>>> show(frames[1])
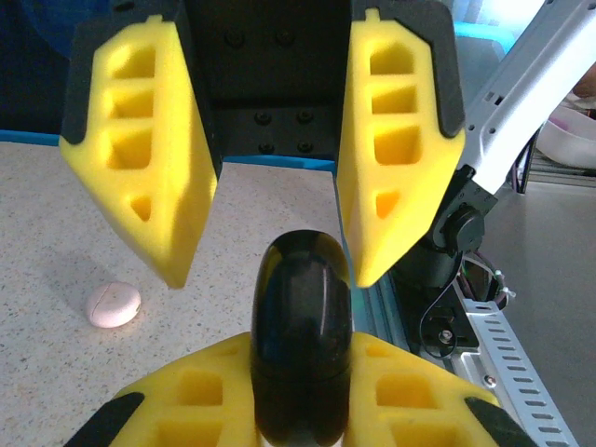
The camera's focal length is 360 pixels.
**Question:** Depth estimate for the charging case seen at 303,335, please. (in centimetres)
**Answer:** 6.2 cm

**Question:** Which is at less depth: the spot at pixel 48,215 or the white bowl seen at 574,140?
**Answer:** The spot at pixel 48,215

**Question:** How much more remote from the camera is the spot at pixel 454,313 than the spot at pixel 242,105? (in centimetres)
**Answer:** 24.8 cm

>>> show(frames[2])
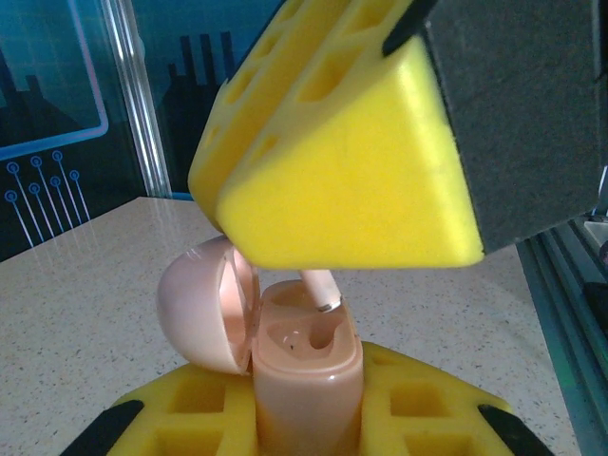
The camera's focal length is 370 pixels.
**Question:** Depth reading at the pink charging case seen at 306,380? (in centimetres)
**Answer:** 5.8 cm

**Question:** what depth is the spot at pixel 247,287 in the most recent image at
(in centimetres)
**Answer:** 7.6 cm

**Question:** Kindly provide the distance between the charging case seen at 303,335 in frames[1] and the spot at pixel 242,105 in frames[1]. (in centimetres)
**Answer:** 9.6 cm

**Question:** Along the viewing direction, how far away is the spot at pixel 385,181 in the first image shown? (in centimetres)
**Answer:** 7.7 cm

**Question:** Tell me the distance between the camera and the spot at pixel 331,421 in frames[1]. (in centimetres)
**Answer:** 6.7 cm

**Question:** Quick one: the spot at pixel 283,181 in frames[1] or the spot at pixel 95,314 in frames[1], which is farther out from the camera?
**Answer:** The spot at pixel 283,181 in frames[1]

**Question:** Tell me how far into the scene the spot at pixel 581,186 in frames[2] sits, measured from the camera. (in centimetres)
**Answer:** 6.2 cm

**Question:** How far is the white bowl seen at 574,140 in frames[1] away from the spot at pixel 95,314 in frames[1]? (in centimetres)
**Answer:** 78.4 cm

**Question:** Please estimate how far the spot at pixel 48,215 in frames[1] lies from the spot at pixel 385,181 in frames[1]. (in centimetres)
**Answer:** 50.6 cm

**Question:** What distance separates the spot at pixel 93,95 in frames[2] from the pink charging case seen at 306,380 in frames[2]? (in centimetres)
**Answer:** 76.8 cm

